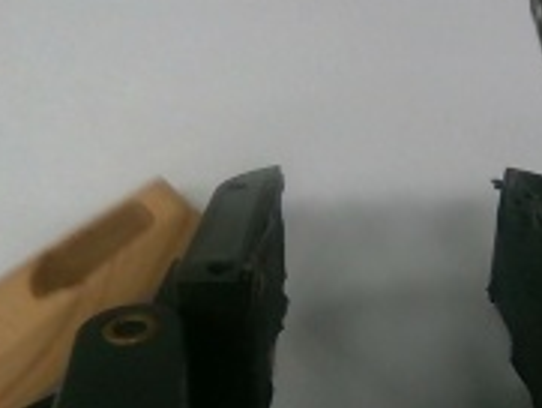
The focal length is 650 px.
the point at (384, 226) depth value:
129 millimetres
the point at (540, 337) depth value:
80 millimetres
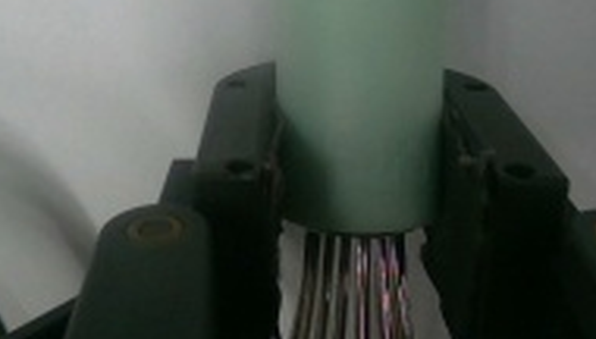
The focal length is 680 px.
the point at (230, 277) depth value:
80 millimetres
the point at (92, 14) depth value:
104 millimetres
